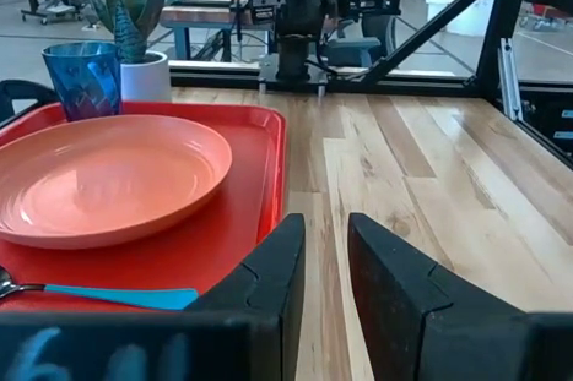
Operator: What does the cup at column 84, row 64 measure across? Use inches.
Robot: 3.1 in
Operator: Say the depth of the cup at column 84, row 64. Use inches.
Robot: 18.6 in
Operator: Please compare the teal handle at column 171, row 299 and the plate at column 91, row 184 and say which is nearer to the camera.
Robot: the teal handle
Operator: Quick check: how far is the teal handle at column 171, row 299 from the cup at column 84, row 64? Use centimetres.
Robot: 32.8 cm
